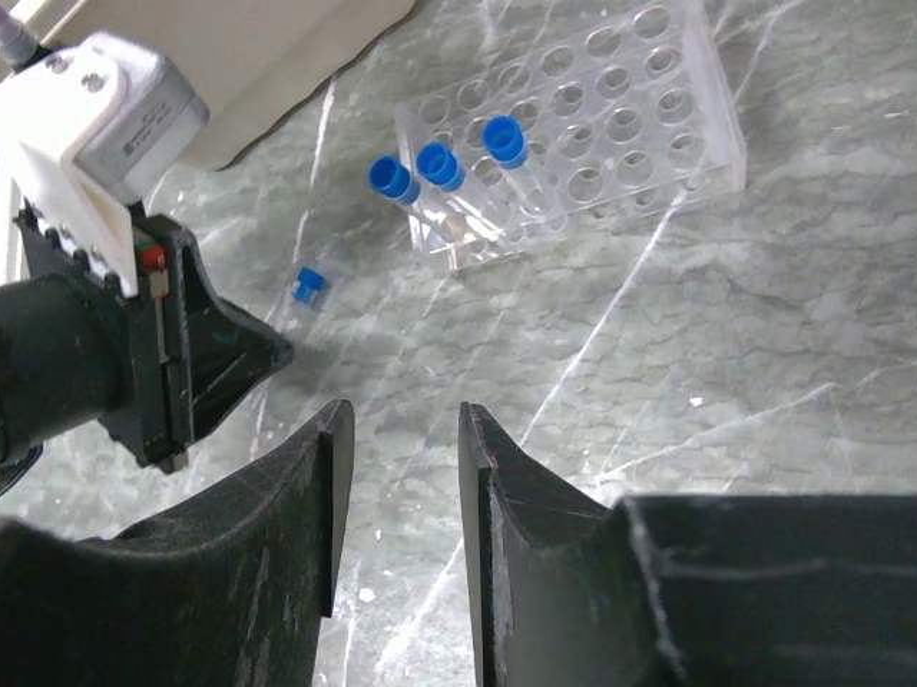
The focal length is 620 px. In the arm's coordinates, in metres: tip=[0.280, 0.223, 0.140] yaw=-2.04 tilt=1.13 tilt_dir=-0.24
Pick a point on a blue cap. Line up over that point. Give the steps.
Blue cap: at (505, 142)
Where the gripper would land: (550, 440)
Gap right in the image: about 0.012 m (as if seen from straight overhead; perspective puts the point's pixel left of the landing spot)
Gap up in the image: about 0.094 m
Image right, in the arm's axes = (cos(yaw), sin(yaw)) = (cos(-2.04), sin(-2.04)) = (-0.452, -0.892)
Image up, in the arm's axes = (-sin(yaw), cos(yaw)) = (0.892, -0.452)
Move = gap right * image right + gap up * image up = 0.012 * (-0.452, -0.892) + 0.094 * (0.892, -0.452) = (0.078, -0.053) m
Goal = tip + move = (0.280, 0.223) + (0.078, -0.053) = (0.358, 0.170) m
Length of the move = sqrt(0.078^2 + (-0.053)^2) = 0.094 m
Lined up before the move (within 0.02 m)? 0.094 >= 0.02, so no
